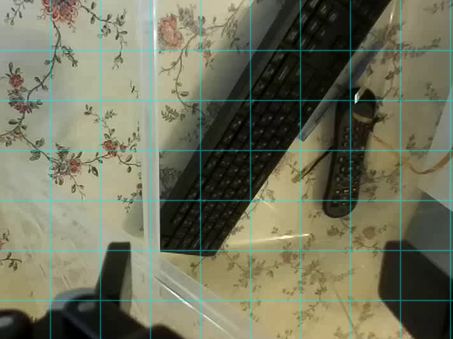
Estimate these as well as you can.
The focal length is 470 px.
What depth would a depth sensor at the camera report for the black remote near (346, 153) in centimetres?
62.5 cm.
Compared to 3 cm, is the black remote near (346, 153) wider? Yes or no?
Yes.
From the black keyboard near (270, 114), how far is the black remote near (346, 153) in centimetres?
13.0 cm.
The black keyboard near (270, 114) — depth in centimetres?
57.6 cm.
